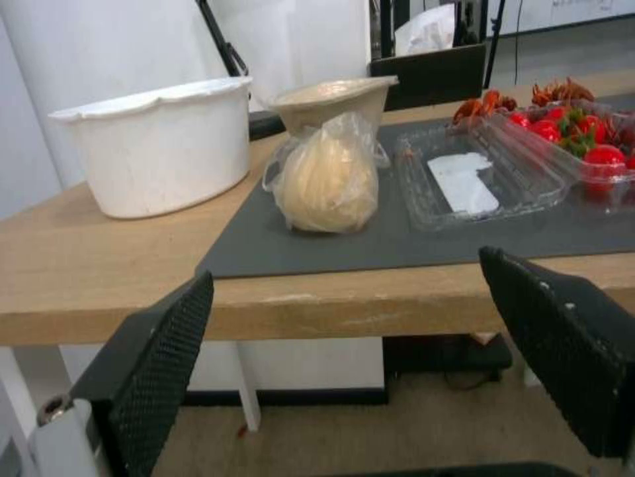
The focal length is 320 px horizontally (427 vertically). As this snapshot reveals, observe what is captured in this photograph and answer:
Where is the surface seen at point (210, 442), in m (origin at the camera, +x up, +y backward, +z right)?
(-0.492, -1.044, -0.349)

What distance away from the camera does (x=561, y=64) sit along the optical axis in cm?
238.5

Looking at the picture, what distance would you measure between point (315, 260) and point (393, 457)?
0.86 metres

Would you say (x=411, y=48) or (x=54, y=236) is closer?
(x=54, y=236)

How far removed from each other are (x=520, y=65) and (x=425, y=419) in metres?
2.33

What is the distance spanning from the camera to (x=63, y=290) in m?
0.26

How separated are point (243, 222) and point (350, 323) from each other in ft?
0.49

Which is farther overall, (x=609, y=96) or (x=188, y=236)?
(x=609, y=96)

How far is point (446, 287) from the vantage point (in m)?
0.19

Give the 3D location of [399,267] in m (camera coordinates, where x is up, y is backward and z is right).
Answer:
(-0.013, -0.210, 0.054)

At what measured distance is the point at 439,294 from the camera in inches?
7.28

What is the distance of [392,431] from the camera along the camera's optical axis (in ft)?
3.25

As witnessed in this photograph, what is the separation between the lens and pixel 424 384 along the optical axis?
111.6 cm

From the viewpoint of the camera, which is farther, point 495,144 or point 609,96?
point 609,96

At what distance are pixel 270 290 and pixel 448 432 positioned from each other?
0.96 meters

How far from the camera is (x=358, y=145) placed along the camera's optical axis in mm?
254

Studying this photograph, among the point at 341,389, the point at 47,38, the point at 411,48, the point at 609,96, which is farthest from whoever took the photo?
the point at 341,389

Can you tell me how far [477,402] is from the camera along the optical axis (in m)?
1.04

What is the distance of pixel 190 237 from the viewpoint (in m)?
0.30

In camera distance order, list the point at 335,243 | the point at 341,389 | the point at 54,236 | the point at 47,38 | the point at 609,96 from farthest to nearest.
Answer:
the point at 341,389 → the point at 47,38 → the point at 609,96 → the point at 54,236 → the point at 335,243

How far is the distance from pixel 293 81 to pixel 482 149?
1.795 ft

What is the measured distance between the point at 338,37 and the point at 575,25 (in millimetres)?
2405

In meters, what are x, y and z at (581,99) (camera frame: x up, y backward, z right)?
(0.127, -0.378, 0.315)
